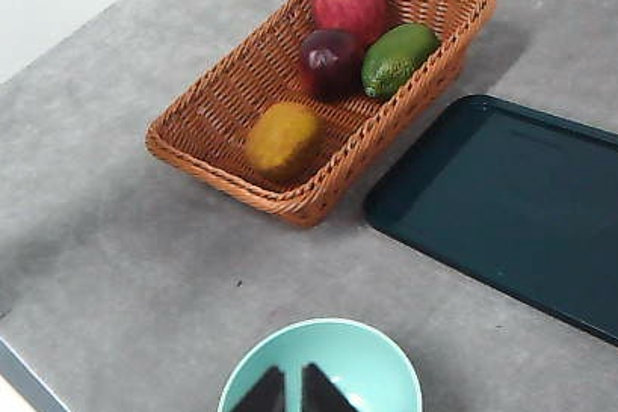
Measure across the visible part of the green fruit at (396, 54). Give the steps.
Physical span ≈ 7.4 cm
Edges: (364, 89), (425, 25)
Span in the image = √((425 - 364)² + (89 - 25)²) = 88 px
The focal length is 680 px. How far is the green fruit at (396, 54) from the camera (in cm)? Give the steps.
Depth = focal length × physical span / span in the image = 680 × 7.4 / 88 = 57.2 cm
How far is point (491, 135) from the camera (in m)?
0.56
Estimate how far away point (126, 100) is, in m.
0.74
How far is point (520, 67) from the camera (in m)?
0.61
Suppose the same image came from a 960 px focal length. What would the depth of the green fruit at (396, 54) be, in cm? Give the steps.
Depth = focal length × physical span / span in the image = 960 × 7.4 / 88 = 80.7 cm
